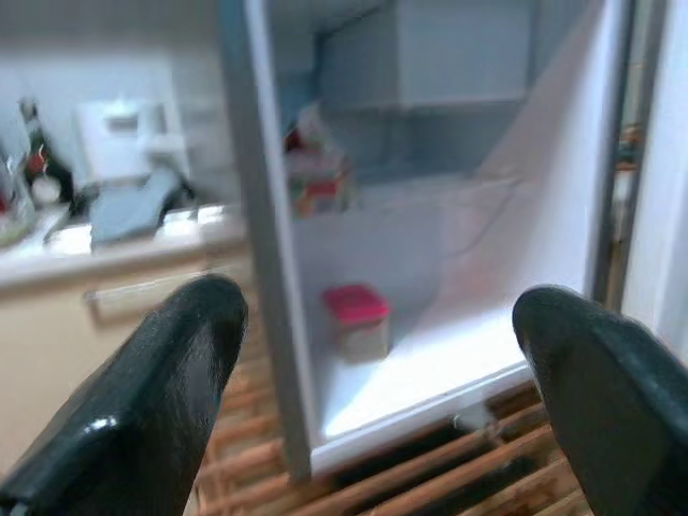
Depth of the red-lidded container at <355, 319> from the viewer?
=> About 19.0 in
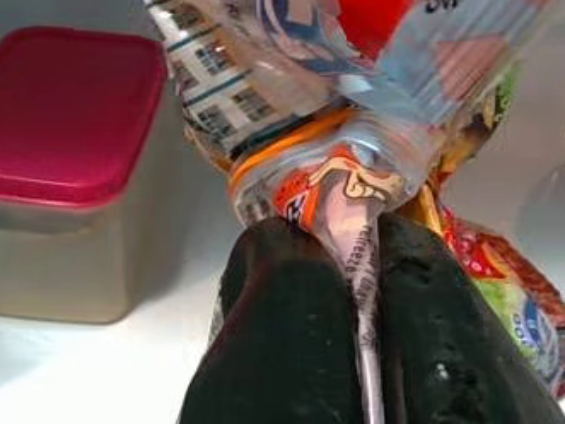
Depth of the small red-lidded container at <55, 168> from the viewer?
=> About 7.5 in
